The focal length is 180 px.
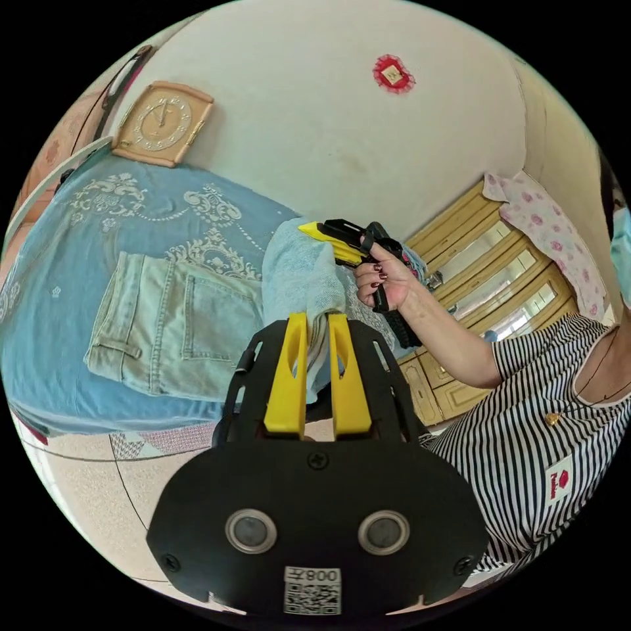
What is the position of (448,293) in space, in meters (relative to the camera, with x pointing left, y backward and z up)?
(-1.114, -1.332, 0.243)

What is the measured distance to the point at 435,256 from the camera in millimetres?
1362

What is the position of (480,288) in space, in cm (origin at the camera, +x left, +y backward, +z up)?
(-135.5, -116.8, 27.6)

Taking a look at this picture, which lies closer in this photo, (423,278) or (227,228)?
(227,228)

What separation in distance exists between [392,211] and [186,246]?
1378mm

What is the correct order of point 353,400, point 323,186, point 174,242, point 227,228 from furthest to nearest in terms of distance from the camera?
point 323,186, point 227,228, point 174,242, point 353,400

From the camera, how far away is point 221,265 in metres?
0.398

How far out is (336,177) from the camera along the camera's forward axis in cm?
82.7

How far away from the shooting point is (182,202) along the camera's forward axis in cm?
39.4

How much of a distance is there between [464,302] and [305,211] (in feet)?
4.660

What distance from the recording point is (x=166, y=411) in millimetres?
193

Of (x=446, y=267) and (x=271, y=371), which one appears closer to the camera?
(x=271, y=371)

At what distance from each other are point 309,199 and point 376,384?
110.4 cm

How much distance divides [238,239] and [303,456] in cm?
57.5

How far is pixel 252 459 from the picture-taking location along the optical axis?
0.046m

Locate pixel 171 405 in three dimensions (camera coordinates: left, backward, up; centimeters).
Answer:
(21.0, -19.9, -11.9)

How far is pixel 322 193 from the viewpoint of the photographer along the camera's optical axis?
902 millimetres

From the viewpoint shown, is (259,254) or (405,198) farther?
(405,198)

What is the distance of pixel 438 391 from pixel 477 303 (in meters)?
0.820

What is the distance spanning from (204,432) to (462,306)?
188.5 centimetres

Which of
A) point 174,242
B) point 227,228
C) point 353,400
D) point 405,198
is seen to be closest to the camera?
point 353,400

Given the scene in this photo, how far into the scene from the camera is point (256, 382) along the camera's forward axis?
0.077 meters

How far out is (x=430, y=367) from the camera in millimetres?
1400
